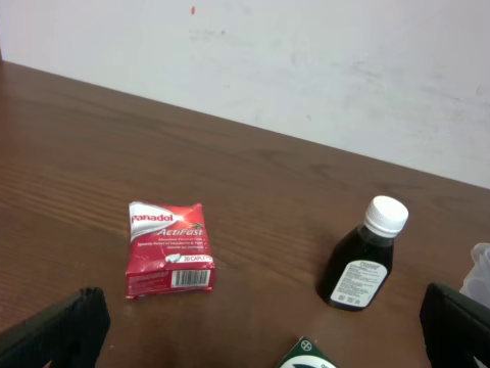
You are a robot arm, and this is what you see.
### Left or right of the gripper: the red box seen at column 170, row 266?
left

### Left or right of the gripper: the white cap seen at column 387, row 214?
right

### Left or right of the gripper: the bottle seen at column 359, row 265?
right

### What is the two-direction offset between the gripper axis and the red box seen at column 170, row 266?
68 mm to the left; 103 mm down

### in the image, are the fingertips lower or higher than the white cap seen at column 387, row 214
lower

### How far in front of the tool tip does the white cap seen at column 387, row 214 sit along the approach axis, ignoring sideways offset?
148 mm

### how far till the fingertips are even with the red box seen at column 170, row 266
138 mm

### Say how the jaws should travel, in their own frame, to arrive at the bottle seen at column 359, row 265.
86 mm to the right; 110 mm down; 148 mm forward

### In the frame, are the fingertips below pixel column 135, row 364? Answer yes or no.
no

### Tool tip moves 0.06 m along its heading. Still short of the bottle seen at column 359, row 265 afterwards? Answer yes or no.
yes

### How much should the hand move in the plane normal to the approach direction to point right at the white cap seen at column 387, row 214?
101 mm to the right; 60 mm down

